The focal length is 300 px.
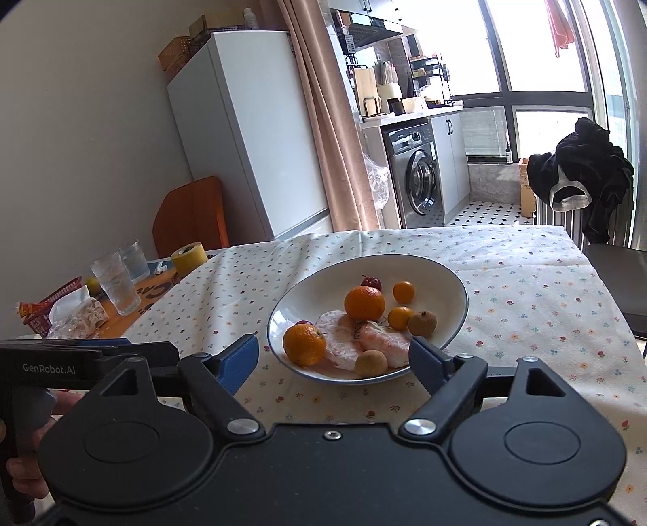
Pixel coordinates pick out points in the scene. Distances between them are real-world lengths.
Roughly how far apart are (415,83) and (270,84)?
193.5 centimetres

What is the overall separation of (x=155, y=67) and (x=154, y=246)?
0.902m

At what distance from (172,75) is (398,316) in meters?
1.457

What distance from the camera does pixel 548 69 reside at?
1.530m

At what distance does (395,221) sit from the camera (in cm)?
168.4

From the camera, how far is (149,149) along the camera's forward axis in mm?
1149

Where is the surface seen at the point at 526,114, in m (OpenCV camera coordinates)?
(1.650, -1.294, 1.921)

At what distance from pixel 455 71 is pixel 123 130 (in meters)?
2.602

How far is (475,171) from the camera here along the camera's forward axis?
2.438 m

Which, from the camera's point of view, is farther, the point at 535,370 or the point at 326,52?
the point at 326,52

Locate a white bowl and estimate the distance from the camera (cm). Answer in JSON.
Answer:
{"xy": [445, 279], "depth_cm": 30.6}

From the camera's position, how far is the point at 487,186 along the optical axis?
2436mm

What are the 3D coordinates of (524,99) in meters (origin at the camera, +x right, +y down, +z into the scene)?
(1.585, -1.383, 1.819)

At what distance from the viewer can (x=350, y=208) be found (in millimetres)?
1315

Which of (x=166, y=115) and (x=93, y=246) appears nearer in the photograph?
(x=93, y=246)

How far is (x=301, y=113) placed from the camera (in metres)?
1.128

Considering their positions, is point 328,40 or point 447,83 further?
point 447,83

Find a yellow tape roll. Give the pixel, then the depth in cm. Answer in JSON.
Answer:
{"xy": [187, 257], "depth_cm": 59.0}

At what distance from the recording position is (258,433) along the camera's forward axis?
5.4cm

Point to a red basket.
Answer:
(45, 312)
